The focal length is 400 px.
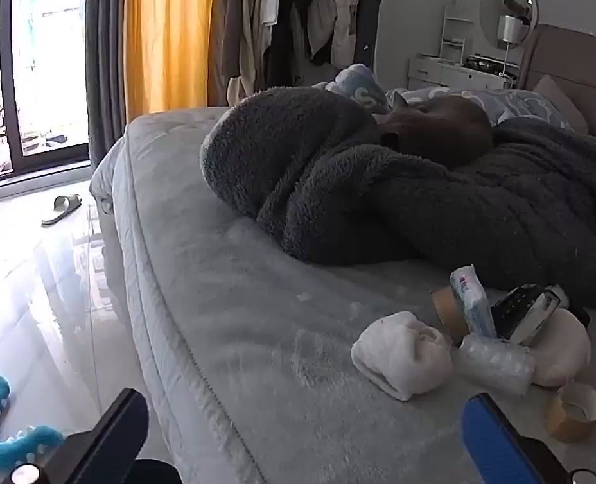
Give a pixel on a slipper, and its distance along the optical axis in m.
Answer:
[62, 208], 1.511 m

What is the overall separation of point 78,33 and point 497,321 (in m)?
2.309

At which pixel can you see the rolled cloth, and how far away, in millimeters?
[401, 361], 237 millimeters

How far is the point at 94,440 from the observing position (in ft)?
0.240

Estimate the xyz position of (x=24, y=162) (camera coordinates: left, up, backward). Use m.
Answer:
(1.546, 0.498, -1.824)

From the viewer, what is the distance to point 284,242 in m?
0.423

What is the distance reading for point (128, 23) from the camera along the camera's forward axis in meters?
1.490

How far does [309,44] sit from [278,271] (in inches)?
76.57

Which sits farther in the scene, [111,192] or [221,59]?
[221,59]

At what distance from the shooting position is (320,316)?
33.1 cm

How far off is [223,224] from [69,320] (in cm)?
72.5

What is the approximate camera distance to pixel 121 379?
0.785 metres

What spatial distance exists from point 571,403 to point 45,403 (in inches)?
36.48

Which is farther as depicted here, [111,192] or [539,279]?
[111,192]

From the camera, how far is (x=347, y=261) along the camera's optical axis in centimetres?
42.5

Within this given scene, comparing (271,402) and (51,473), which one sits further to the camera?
(271,402)

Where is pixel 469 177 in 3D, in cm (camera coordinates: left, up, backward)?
(-21.7, 8.6, -46.8)

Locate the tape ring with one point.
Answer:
(573, 412)

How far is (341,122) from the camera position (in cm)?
44.2

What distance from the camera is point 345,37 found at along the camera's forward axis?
1.885 metres
